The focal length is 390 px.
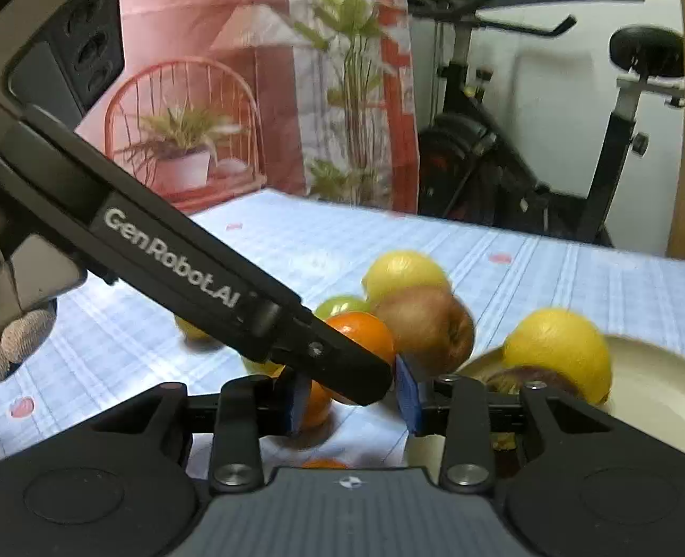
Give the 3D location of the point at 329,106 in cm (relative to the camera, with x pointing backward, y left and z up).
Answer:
(-102.3, 3.8, 47.0)

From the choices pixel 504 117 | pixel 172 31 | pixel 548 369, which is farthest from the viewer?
pixel 504 117

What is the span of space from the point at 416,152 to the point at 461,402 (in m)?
1.21

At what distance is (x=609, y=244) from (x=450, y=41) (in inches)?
40.83

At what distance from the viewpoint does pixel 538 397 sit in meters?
0.08

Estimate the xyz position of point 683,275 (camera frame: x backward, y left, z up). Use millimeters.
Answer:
(-311, -366, -1)

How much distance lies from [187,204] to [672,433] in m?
1.02

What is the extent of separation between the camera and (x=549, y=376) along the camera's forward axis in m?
0.14

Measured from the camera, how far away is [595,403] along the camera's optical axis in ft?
0.55

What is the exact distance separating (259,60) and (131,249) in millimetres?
985

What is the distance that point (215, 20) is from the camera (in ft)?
2.59

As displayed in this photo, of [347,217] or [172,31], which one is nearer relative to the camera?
[347,217]

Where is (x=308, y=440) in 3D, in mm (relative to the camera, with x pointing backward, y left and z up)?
(-206, 19, -89)

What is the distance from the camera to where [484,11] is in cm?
115.5

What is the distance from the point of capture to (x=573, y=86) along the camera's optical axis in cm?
99.1

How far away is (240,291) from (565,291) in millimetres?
320

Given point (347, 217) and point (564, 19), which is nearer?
point (347, 217)

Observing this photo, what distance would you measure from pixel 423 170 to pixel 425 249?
0.98 metres

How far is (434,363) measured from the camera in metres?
0.20

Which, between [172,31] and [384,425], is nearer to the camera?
[384,425]

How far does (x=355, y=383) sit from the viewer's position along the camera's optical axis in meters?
0.11

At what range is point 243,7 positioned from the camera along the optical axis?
2.643 ft

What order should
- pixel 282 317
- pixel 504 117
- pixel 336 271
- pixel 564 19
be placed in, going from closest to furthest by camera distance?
pixel 282 317 → pixel 336 271 → pixel 564 19 → pixel 504 117
